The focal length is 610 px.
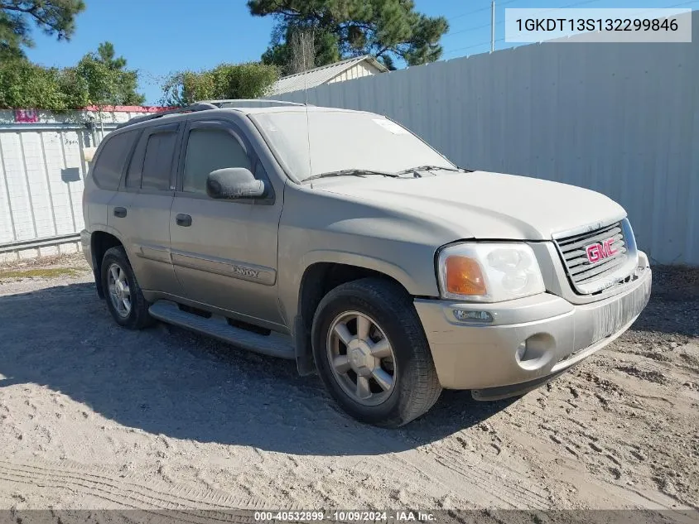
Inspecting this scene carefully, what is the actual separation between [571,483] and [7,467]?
3015mm

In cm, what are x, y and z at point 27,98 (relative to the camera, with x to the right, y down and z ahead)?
(-614, -313, 1165)

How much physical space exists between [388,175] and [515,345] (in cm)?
167

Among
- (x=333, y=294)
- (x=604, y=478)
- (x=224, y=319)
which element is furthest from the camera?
(x=224, y=319)

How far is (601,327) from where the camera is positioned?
3.29 meters

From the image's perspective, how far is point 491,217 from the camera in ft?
10.7

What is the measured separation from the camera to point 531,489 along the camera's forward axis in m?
2.94

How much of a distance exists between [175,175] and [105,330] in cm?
193

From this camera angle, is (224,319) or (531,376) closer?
(531,376)

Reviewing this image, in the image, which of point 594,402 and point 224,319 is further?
point 224,319

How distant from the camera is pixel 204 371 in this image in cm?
466

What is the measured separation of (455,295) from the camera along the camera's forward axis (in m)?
3.07

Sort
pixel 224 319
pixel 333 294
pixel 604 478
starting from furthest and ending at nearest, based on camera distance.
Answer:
pixel 224 319
pixel 333 294
pixel 604 478

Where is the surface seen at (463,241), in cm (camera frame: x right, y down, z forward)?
(58, -10, 309)

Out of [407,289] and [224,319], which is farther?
[224,319]

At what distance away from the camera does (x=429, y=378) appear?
3.26 metres

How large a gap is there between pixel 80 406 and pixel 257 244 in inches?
64.6

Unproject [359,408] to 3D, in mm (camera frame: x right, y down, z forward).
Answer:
(61, 865, 3606)

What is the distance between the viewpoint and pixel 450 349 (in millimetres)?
3098

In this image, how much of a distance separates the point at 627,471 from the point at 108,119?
425 inches

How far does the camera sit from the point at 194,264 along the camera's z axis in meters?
4.61

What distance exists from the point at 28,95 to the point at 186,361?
9258mm

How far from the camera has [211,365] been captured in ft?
15.7
